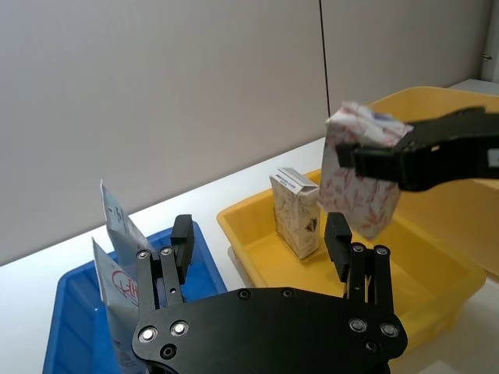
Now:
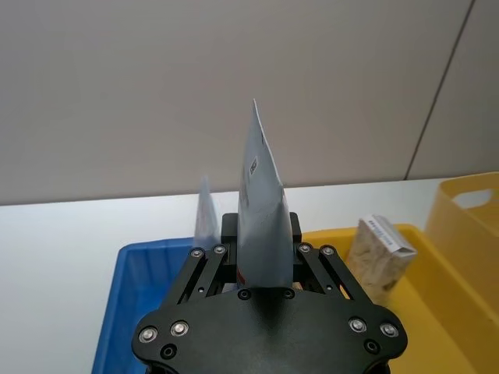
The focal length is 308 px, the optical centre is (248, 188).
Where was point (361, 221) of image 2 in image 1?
[271, 178]
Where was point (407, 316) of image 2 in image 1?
hidden
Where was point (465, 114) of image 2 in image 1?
[358, 58]
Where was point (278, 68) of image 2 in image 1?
[164, 69]
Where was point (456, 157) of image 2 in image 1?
[368, 99]
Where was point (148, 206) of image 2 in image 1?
[90, 236]
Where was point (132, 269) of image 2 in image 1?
[78, 294]
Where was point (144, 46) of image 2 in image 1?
[25, 87]
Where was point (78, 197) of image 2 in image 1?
[19, 250]
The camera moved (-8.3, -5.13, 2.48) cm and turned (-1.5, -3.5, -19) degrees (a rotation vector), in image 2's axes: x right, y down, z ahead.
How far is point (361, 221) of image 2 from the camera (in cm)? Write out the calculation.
Same point in image 1: (271, 178)
Lens distortion: small
Without the rotation = (271, 178) rotated by (1.5, 3.5, 19) degrees = (293, 181)
Shift in x = 293 - 361 = -68 px
Pixels from centre = 293 - 248 = 45 px
Depth = (focal length × move right - pixels from centre × move ahead) / shift = (308 × (-8.3) - 45 × 2.48) / (-68) = (-2556.4 - 111.6) / (-68) = -2668 / (-68) = 39.2 cm
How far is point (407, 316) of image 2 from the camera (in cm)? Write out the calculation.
Same point in image 1: hidden, so can't triangulate
Estimated depth ≈ 39.5 cm
